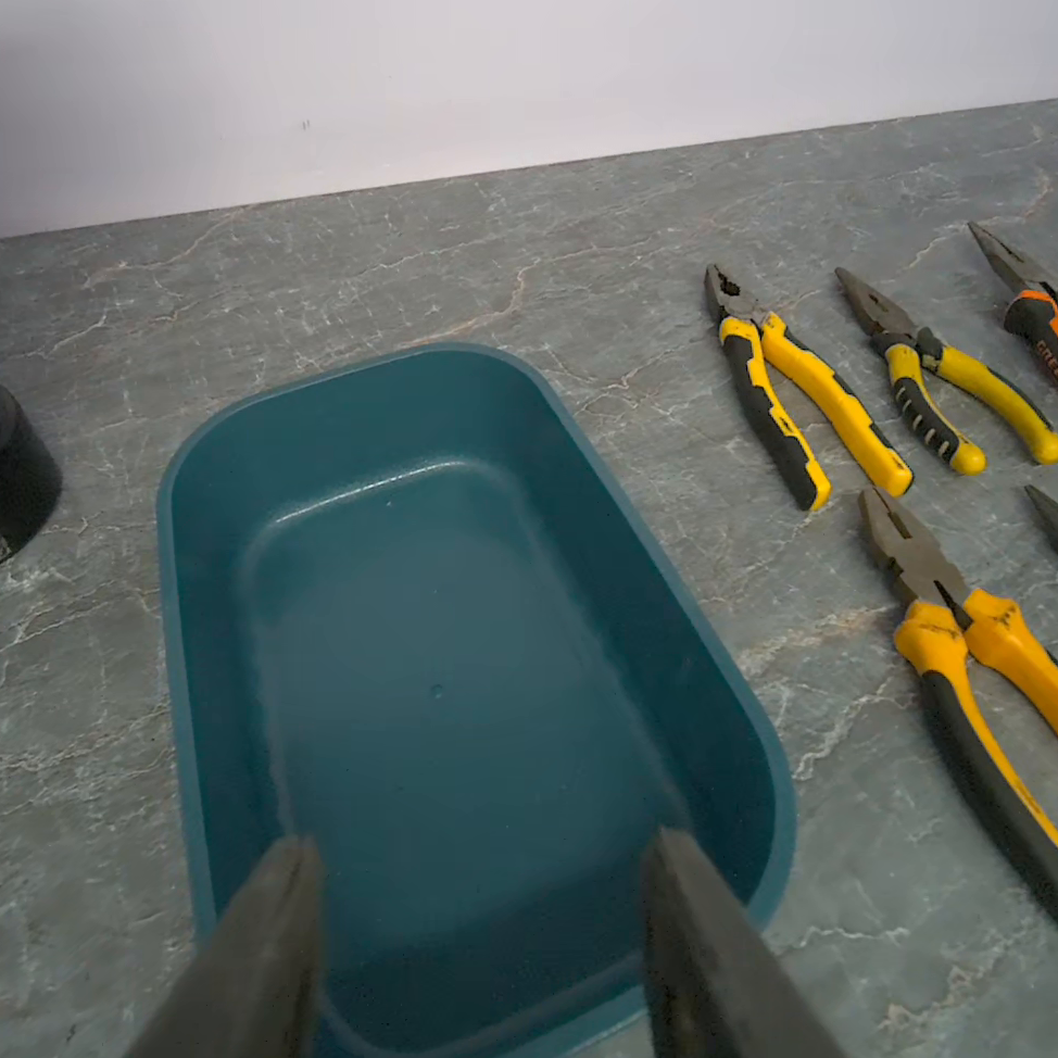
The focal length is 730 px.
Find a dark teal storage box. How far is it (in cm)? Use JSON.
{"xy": [462, 679], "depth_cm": 29.6}
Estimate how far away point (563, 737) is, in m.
0.280
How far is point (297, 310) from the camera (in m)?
0.476
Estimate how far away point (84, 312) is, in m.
0.488
